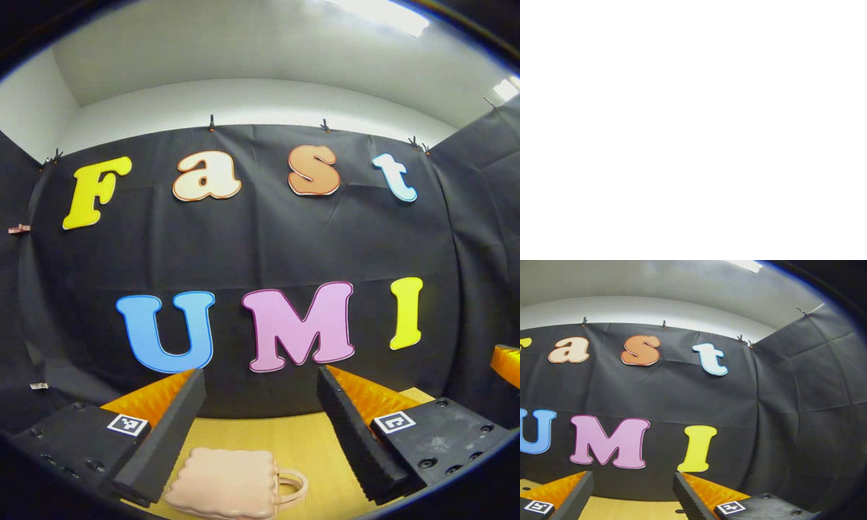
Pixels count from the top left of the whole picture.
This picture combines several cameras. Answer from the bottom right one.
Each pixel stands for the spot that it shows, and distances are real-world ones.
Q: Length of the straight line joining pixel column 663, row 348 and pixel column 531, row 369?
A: 0.742m.
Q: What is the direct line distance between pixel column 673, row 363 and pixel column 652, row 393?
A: 0.206m.
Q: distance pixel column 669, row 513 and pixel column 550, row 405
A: 0.840m.
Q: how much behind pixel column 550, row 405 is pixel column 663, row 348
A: 0.276m.
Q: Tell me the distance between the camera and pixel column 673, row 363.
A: 0.764m.
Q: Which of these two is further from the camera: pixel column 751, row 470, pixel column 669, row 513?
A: Pixel column 751, row 470.
